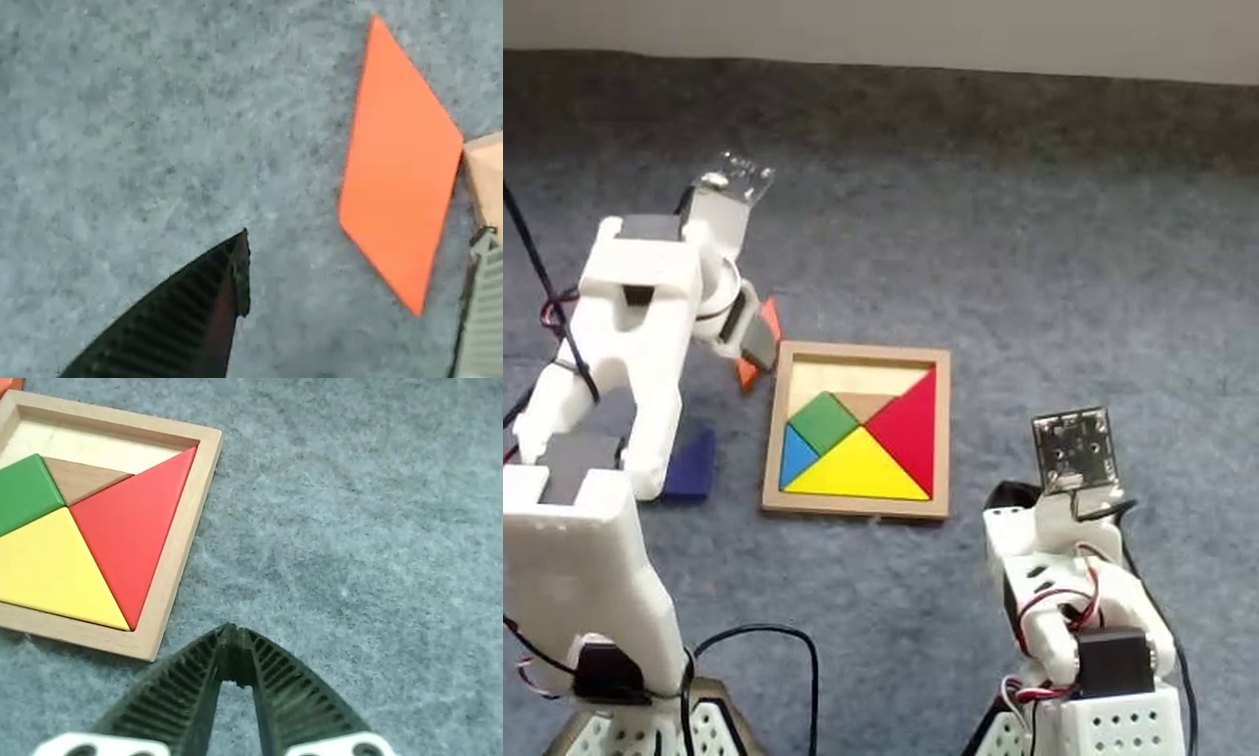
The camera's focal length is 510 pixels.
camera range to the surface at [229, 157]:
13.2 centimetres
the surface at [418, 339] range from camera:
14.3 centimetres
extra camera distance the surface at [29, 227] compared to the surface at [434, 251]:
2.1 centimetres
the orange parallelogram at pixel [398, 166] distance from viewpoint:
11.8 centimetres
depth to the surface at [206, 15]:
12.2 centimetres
